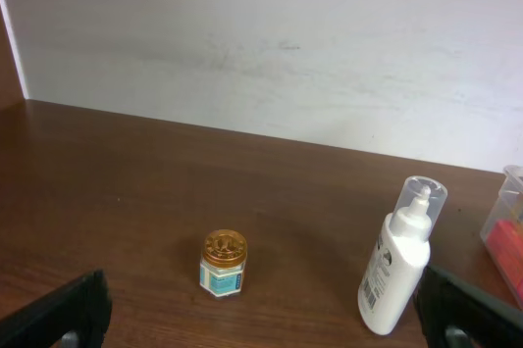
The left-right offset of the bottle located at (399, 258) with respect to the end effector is 9.7 centimeters right.
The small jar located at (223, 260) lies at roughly 26.9 centimeters from the camera.
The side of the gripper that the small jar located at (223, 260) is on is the left.
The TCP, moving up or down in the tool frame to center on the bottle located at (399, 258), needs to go 8.6 centimeters down.
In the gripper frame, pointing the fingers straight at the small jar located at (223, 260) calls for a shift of 3.6 centimeters left and 11.3 centimeters down.
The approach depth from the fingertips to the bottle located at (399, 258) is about 10.9 centimeters.
